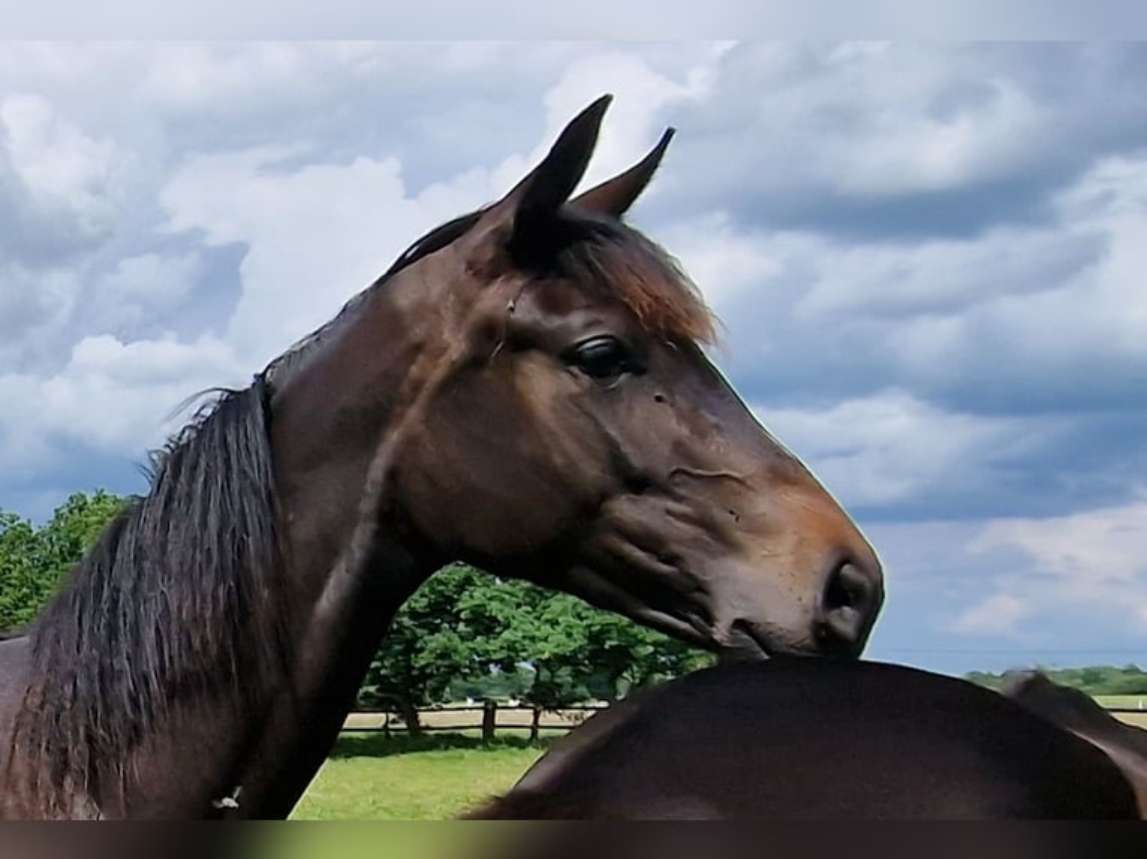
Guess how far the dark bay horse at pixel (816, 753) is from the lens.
2.09 meters
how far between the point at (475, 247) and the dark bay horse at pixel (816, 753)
0.70 meters
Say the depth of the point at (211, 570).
2.10 meters
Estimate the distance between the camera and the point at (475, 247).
2.17 meters
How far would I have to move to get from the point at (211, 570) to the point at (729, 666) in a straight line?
0.60 meters
